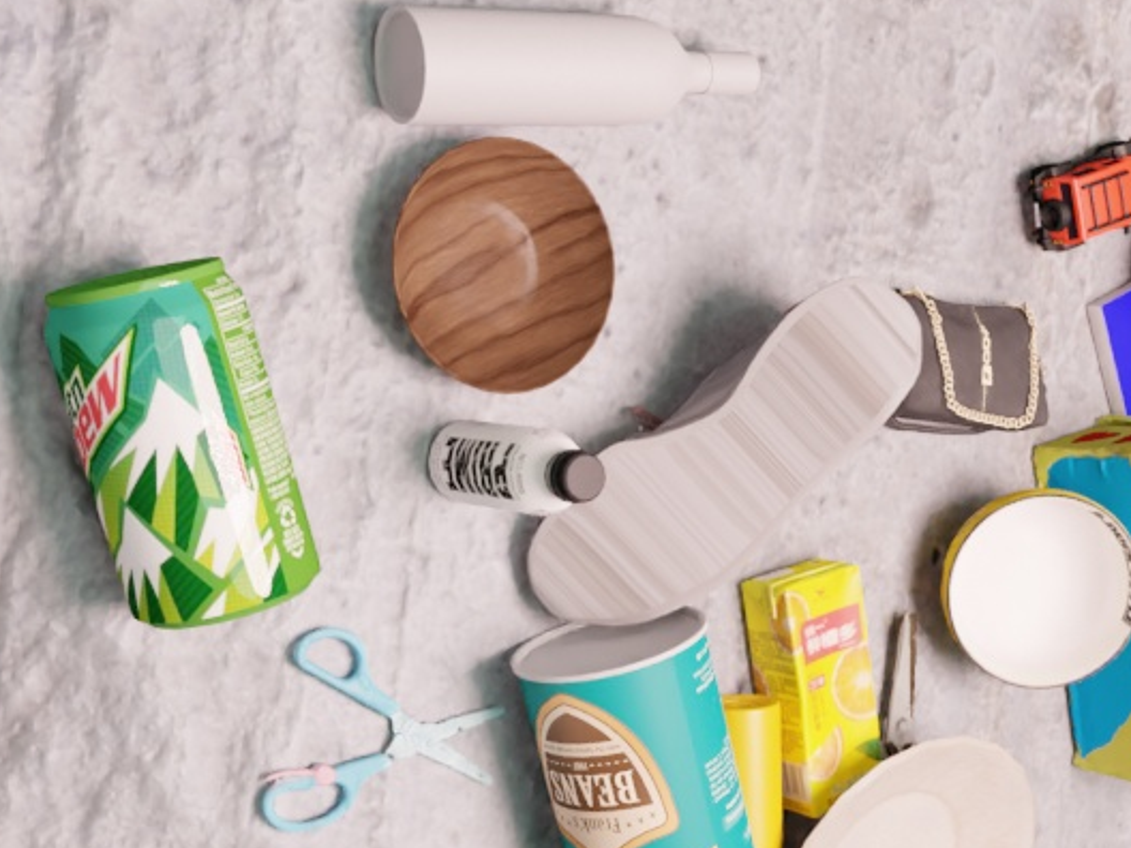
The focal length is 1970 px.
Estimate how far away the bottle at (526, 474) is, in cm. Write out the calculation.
Opposite edges: (426, 457), (604, 482)
Real size across the line of sight ≈ 8.5 cm
Size in the image = √((604 - 426)² + (482 - 457)²) = 180 px
Distance = focal length · real size / size in the image = 1970 · 8.5 / 180 = 93.0 cm
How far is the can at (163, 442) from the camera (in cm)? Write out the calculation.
Opposite edges: (129, 270), (231, 619)
Real size across the line of sight ≈ 15.5 cm
Size in the image = √((231 - 129)² + (619 - 270)²) = 364 px
Distance = focal length · real size / size in the image = 1970 · 15.5 / 364 = 83.9 cm
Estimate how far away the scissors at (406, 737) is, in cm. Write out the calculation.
Opposite edges: (261, 778), (489, 776)
Real size across the line of sight ≈ 11.1 cm
Size in the image = √((489 - 261)² + (778 - 776)²) = 228 px
Distance = focal length · real size / size in the image = 1970 · 11.1 / 228 = 95.9 cm
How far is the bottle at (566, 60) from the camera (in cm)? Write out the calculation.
Opposite edges: (372, 65), (760, 79)
Real size across the line of sight ≈ 18.7 cm
Size in the image = √((760 - 372)² + (79 - 65)²) = 388 px
Distance = focal length · real size / size in the image = 1970 · 18.7 / 388 = 94.9 cm
